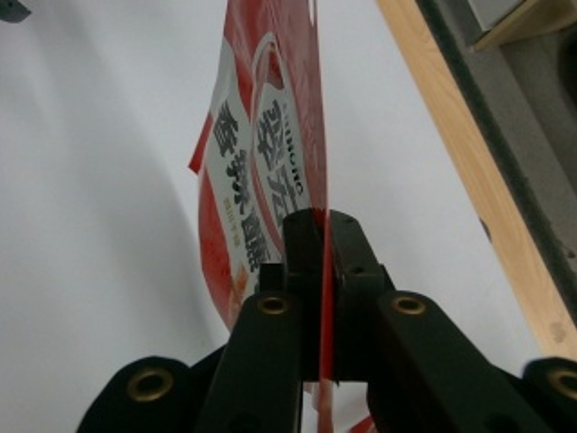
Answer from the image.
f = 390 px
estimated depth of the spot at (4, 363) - 26.3cm
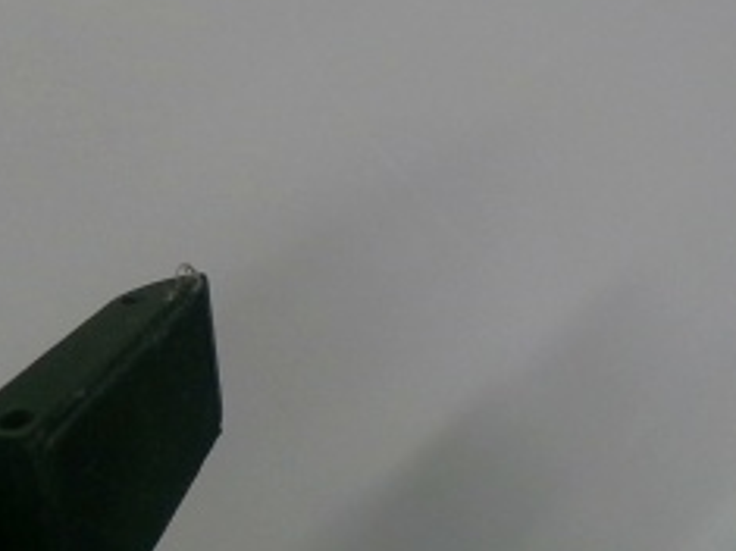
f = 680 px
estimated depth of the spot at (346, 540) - 14.2cm
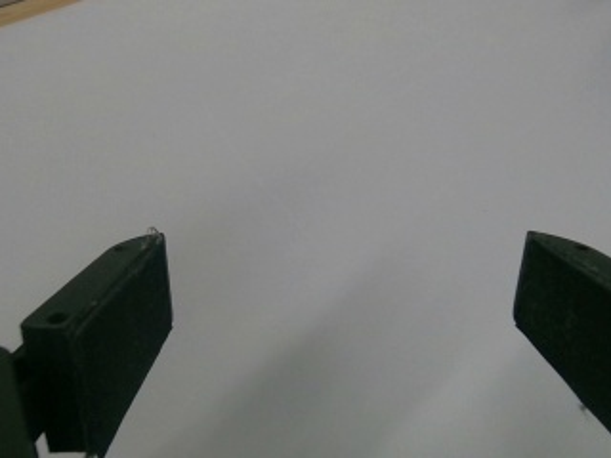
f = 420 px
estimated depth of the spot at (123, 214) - 19.2cm
